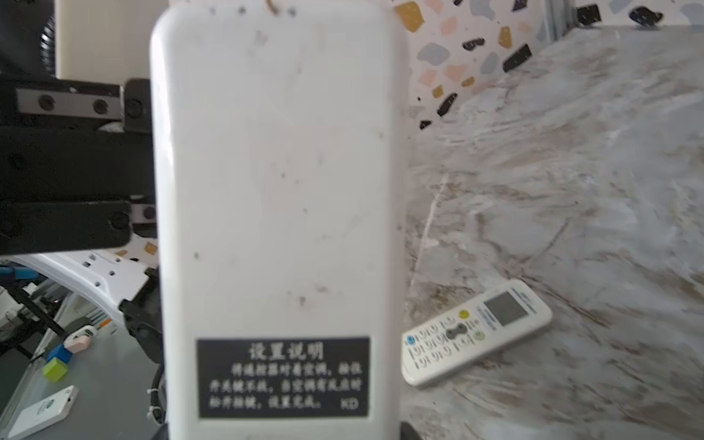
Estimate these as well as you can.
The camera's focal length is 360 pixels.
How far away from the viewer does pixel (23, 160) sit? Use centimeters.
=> 12.3
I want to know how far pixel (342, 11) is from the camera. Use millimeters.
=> 68
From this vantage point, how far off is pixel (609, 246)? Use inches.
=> 14.8
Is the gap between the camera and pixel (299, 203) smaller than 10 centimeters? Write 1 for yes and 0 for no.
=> 1
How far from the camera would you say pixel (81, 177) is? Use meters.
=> 0.135
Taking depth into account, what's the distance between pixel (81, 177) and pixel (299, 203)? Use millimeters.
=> 125
